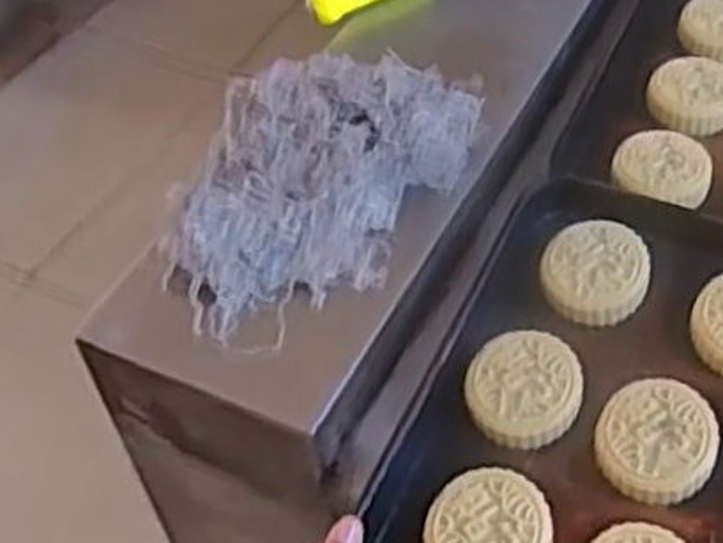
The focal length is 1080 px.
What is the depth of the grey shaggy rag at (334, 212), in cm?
73.2
